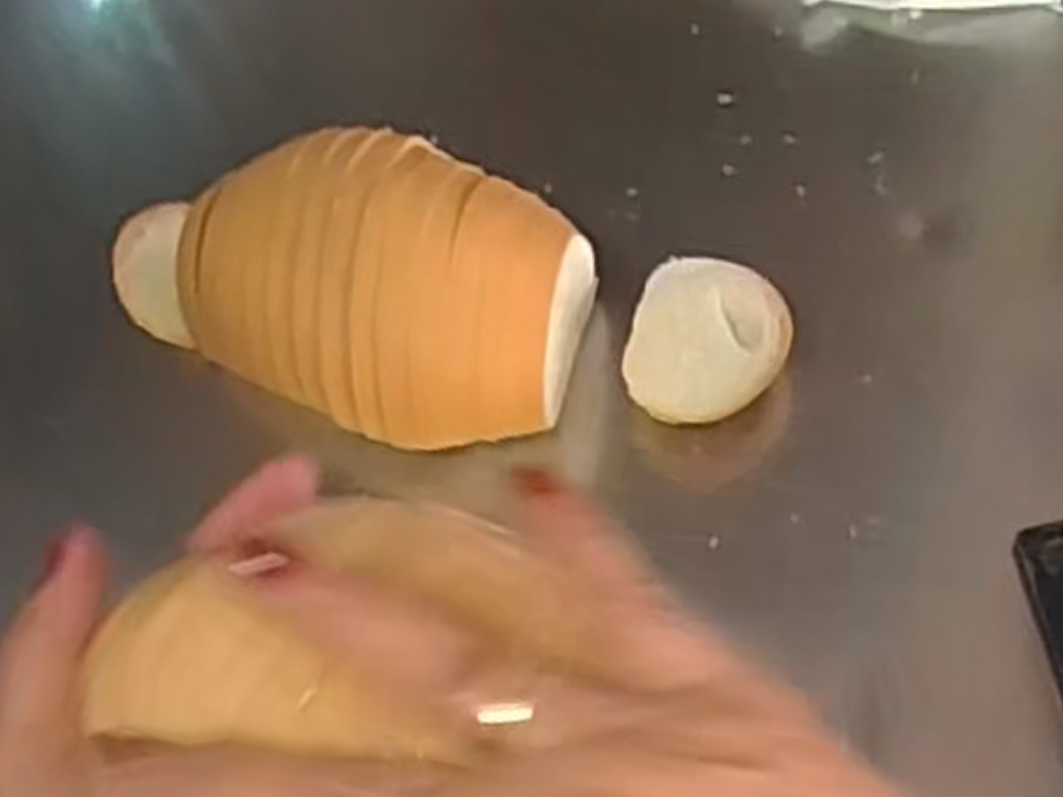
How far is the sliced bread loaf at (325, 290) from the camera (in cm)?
54.7
